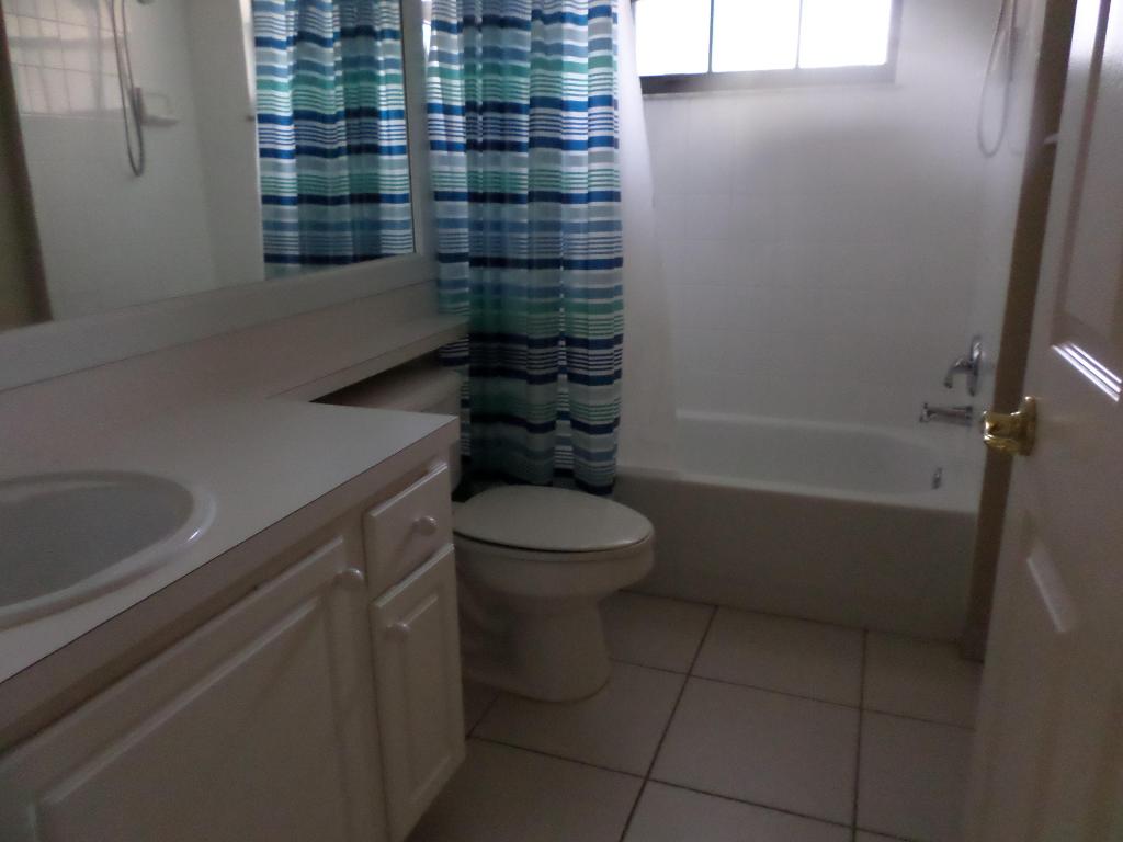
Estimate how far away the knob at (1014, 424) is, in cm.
91.4
